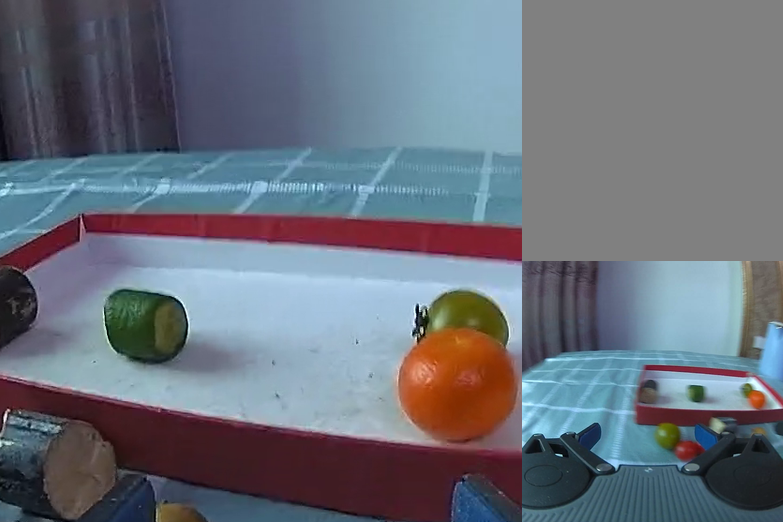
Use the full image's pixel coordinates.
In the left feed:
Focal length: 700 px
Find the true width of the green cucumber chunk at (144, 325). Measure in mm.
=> 38 millimetres
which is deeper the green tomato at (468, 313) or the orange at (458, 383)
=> the green tomato
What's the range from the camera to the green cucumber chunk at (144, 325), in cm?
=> 30 centimetres
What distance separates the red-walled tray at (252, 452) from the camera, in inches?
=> 8 inches
